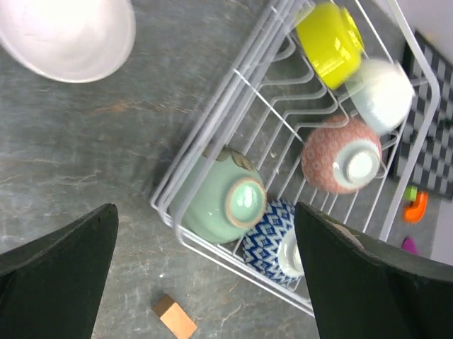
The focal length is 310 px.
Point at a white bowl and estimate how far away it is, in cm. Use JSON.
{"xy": [67, 37], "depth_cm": 28.8}
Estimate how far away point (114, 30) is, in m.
0.283
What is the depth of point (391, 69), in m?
0.418
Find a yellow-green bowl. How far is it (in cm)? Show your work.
Position in the image: (328, 30)
Endpoints: (308, 57), (357, 28)
Apparent span = √((357 − 308)² + (57 − 28)²) = 57 px
Real span ≈ 7.2 cm
Depth = focal length × real span ÷ apparent span = 310 × 7.2 ÷ 57 = 39.2 cm
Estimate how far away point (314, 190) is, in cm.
50.2
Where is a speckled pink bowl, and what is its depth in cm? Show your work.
Position in the image: (342, 150)
Endpoints: (332, 128), (352, 192)
Apparent span = √((352 − 332)² + (192 − 128)²) = 67 px
Real span ≈ 9.3 cm
Depth = focal length × real span ÷ apparent span = 310 × 9.3 ÷ 67 = 43.0 cm
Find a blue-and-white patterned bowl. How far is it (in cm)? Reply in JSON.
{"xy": [271, 253], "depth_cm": 37.4}
